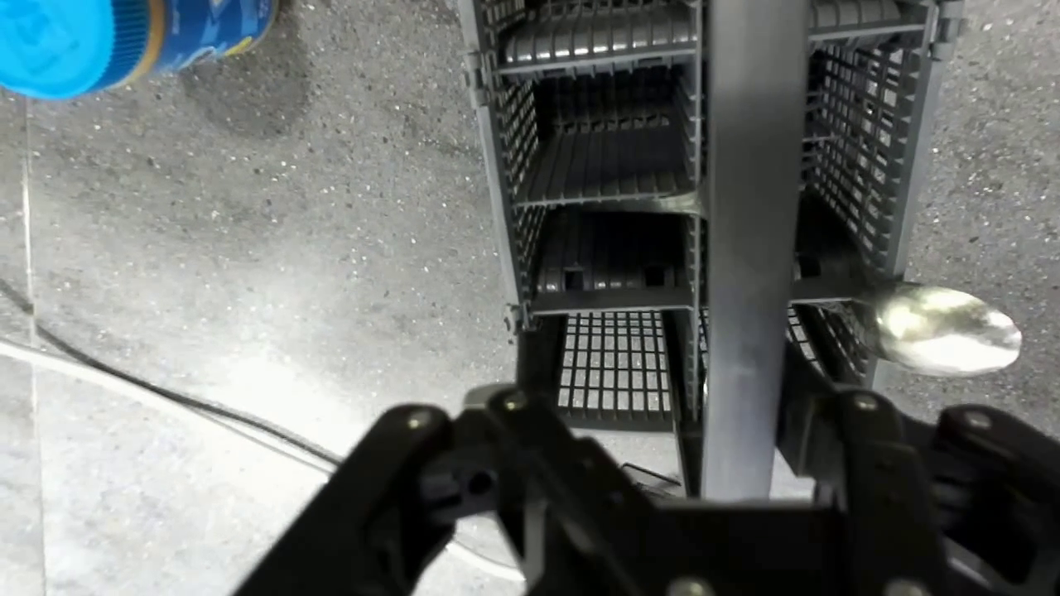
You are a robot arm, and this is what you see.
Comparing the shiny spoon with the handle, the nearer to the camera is the handle.
